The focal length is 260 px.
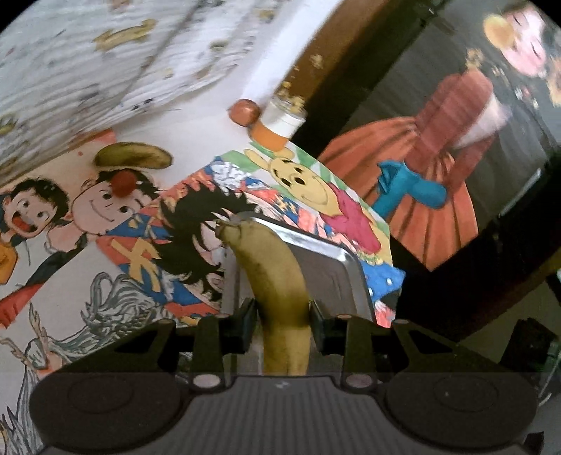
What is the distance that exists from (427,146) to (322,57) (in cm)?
42.8

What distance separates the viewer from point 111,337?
0.157 m

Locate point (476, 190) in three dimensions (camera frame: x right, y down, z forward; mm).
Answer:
(639, -172, 669)

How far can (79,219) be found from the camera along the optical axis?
19.8 cm

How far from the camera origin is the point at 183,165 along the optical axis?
341mm

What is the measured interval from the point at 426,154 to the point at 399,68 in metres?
0.280

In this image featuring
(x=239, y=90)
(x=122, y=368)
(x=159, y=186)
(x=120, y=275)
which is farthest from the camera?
(x=239, y=90)

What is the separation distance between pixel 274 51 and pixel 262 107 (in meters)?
0.148

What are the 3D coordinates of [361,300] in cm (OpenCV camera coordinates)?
(10.9, 7.9, 34.1)

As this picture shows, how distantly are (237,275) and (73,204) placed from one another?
0.635ft

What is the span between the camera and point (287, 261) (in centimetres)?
14.7

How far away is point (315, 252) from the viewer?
37.0 centimetres

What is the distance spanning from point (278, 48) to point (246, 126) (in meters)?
0.211

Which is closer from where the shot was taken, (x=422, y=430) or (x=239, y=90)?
(x=422, y=430)

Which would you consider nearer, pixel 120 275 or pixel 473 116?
pixel 120 275

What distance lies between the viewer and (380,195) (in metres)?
0.806

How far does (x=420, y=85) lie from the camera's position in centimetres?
58.2

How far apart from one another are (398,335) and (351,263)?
1.009 ft

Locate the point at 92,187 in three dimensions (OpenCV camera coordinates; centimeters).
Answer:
(-21.2, -6.2, 22.8)

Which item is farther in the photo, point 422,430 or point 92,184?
point 92,184

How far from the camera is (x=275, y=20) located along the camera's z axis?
38.5 centimetres

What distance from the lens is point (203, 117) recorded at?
466 mm

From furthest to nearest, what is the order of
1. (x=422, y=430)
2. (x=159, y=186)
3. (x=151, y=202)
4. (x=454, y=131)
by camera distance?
(x=454, y=131)
(x=159, y=186)
(x=151, y=202)
(x=422, y=430)
